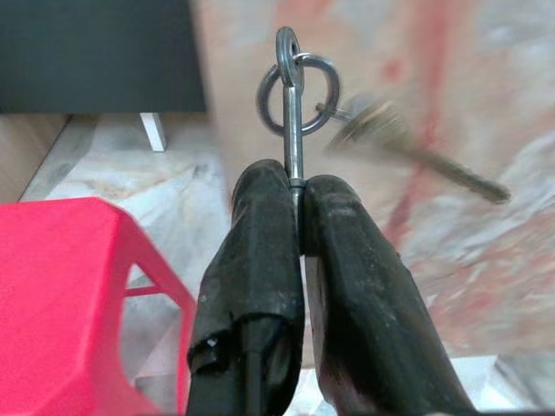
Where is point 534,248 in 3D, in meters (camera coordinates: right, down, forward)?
(0.246, 0.039, 0.352)

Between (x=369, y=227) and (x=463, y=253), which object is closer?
(x=369, y=227)

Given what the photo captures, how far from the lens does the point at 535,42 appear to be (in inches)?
8.42

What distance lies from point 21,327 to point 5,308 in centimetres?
3.6

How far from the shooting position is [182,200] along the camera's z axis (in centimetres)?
114.0

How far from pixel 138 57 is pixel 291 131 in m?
0.87

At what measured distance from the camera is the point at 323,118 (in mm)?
142

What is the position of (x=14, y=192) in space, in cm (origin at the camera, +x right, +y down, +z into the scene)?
(-76.1, -4.6, 105.8)

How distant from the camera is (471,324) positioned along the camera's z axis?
44.8 centimetres

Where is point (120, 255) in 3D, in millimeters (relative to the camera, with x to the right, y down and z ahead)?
(-207, 63, 485)

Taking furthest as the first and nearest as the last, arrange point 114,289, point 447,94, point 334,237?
point 114,289
point 447,94
point 334,237

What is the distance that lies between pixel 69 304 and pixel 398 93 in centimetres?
38.7

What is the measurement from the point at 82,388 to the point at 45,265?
15.6cm

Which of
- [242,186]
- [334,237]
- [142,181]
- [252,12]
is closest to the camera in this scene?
[334,237]

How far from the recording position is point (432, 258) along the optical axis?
348mm

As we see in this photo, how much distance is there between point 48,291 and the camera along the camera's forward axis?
409mm

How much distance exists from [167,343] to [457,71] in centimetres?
79.4

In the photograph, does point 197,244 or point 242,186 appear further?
point 197,244

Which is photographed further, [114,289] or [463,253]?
[114,289]

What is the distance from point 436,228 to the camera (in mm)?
319

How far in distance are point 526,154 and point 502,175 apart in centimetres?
2.2

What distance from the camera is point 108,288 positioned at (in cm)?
43.5

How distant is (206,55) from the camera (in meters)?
0.20
